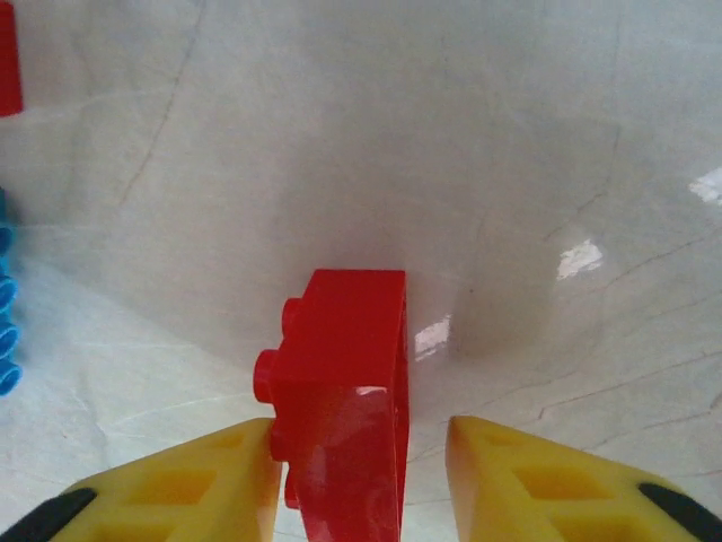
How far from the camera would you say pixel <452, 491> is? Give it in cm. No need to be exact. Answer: 9 cm.
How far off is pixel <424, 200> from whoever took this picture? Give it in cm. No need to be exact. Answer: 8 cm.
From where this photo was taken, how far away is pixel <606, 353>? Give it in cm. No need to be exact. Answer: 9 cm.
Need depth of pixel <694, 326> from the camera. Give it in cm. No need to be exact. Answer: 9 cm.
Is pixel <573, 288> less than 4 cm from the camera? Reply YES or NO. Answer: NO.
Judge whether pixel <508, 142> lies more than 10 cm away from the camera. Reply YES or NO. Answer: NO.
